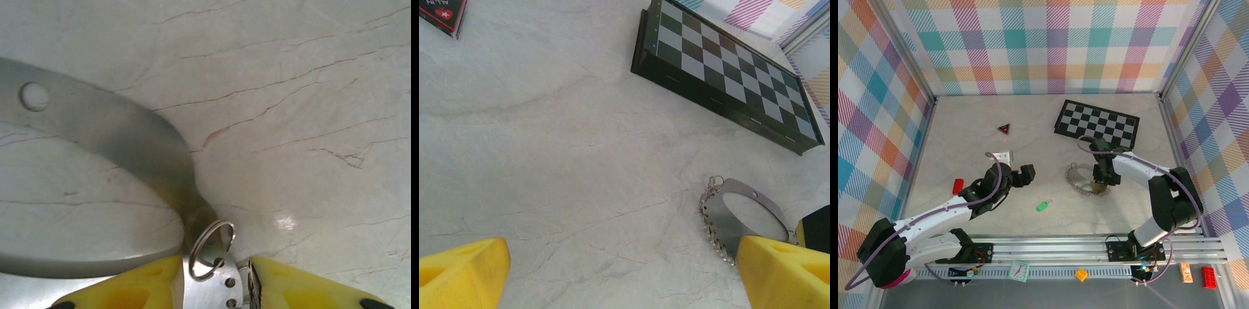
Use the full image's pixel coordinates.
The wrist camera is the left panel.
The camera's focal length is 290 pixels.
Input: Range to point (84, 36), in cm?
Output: 8.9
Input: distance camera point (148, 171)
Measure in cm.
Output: 9.9
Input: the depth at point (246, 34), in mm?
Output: 92
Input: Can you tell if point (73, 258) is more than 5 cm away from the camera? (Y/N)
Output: Y
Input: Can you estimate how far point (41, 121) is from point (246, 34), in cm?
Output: 7.2
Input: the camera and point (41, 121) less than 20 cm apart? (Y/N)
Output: Y
